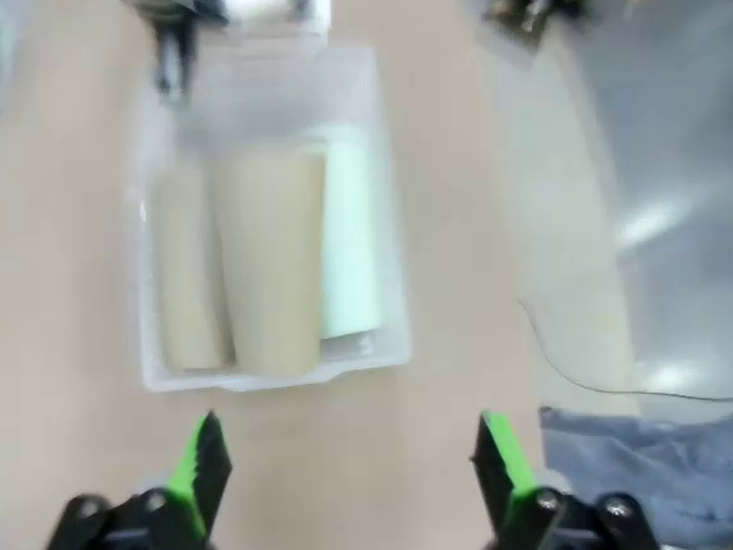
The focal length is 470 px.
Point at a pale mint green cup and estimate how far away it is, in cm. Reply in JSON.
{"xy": [351, 239], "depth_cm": 37.0}
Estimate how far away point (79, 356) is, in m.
0.38
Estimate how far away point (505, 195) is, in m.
0.48
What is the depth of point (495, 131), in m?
0.49
